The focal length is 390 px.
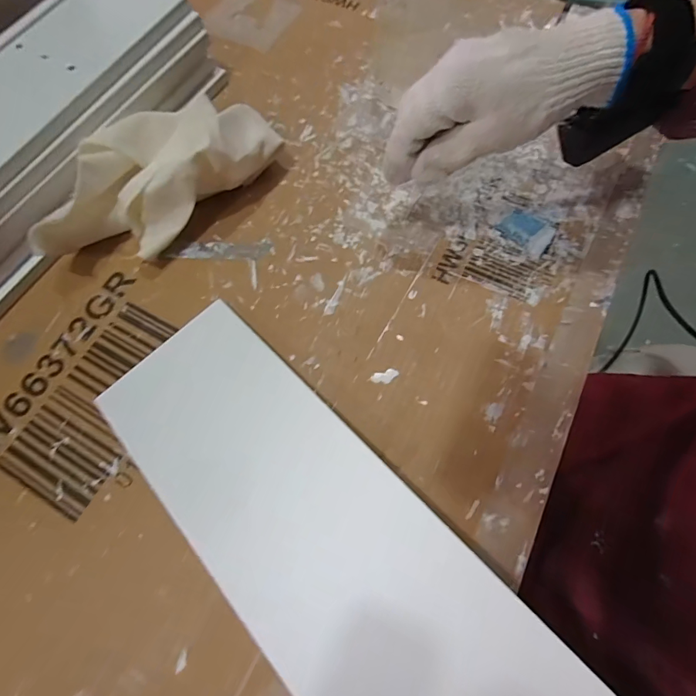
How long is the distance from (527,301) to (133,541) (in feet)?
1.129

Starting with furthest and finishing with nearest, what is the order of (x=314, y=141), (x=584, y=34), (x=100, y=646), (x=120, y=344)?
(x=314, y=141) > (x=120, y=344) > (x=100, y=646) > (x=584, y=34)

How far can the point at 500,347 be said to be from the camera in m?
0.303

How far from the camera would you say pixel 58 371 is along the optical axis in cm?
31.1

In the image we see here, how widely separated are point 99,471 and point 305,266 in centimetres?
22.4

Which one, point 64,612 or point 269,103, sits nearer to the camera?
point 64,612

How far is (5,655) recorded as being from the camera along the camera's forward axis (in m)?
0.243

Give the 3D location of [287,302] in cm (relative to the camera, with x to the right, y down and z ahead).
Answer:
(-5.1, -3.8, 32.6)

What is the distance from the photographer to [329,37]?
0.438 metres

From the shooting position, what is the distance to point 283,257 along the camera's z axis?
34.1 cm

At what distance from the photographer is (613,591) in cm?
31.5

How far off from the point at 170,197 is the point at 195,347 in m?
0.125

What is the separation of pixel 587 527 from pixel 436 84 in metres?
0.372

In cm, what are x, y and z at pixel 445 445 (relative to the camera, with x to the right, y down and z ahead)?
(7.0, 7.1, 28.0)

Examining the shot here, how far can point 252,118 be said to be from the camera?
1.132ft

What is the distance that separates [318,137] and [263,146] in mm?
77

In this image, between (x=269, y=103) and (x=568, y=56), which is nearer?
(x=568, y=56)

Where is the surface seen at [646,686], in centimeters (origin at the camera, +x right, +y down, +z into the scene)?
(22.2, 25.2, 28.8)

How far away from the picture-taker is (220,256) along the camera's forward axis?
13.50 inches

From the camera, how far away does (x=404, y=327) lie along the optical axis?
1.028 feet

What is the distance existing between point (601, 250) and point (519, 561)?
257mm

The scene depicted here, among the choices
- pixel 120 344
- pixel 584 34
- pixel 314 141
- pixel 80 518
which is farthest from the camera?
pixel 314 141

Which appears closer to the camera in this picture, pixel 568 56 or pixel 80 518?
pixel 568 56
